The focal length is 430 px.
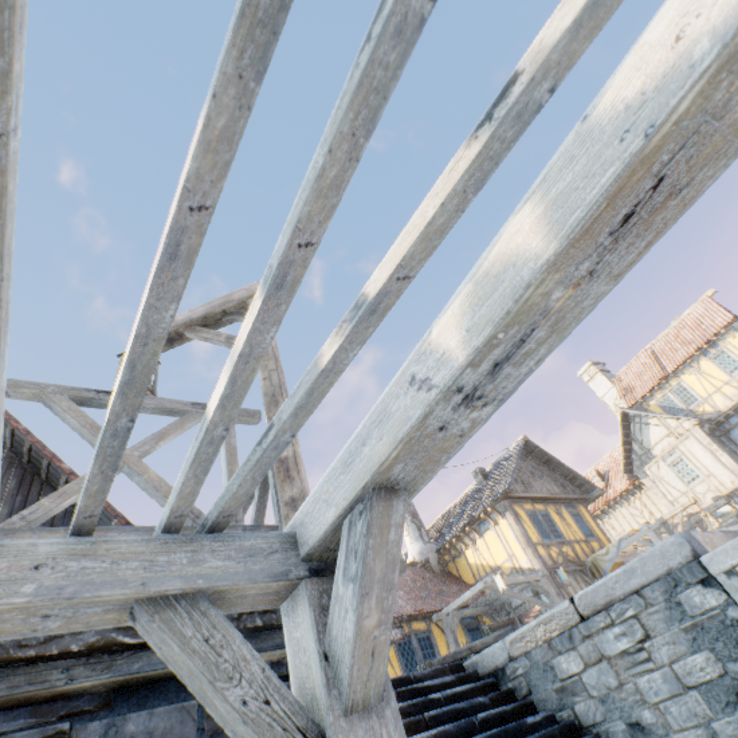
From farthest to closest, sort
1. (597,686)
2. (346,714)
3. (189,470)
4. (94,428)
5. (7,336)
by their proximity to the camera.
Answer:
(597,686) > (94,428) > (346,714) > (189,470) > (7,336)

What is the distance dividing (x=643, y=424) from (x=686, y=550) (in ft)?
75.5

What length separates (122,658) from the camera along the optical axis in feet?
6.18

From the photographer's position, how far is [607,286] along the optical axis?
1.10m

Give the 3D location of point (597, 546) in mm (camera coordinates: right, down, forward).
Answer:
(10026, 7765, 19583)

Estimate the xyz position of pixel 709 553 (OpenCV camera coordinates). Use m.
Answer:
(3.58, 1.93, 4.75)

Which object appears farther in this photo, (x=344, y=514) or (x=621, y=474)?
(x=621, y=474)

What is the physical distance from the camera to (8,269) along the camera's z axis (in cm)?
79

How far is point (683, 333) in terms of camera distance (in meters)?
24.9

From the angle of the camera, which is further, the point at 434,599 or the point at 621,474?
the point at 621,474

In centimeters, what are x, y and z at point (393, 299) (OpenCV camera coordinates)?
(6, -18, 109)

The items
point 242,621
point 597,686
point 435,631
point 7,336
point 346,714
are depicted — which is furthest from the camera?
point 435,631

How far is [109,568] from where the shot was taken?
1.37 metres

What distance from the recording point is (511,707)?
5.92 m

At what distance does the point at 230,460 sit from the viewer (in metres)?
2.86

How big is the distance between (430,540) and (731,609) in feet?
58.4

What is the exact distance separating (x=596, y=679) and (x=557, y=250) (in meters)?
6.55

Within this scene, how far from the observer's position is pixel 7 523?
200 centimetres

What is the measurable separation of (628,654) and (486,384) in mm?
5862

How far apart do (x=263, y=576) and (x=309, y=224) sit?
132cm

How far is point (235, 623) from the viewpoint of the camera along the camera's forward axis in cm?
212

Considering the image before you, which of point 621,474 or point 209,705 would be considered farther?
point 621,474

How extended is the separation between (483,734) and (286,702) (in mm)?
5233
